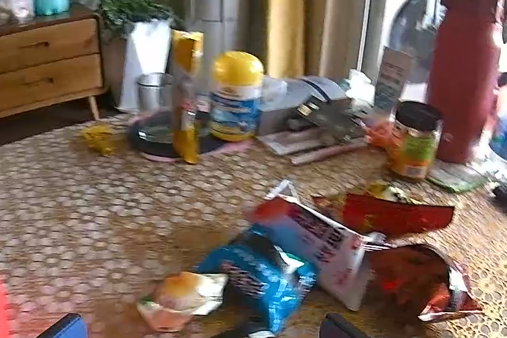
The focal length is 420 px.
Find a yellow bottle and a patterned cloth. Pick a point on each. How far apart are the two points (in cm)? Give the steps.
Yellow bottle: at (237, 72), depth ≈ 46.6 cm
Patterned cloth: at (82, 228), depth ≈ 39.4 cm
Offset across the image ≈ 23.8 cm
Depth offset = 46.6 - 39.4 = 7.2 cm
Total distance = √(offset across the image² + depth offset²) = √(23.8² + 7.2²) = 24.9 cm
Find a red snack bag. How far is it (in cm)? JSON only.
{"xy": [427, 285], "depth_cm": 27.4}
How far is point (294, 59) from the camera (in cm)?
155.7
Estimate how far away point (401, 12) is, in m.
1.470
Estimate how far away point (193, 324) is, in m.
0.307
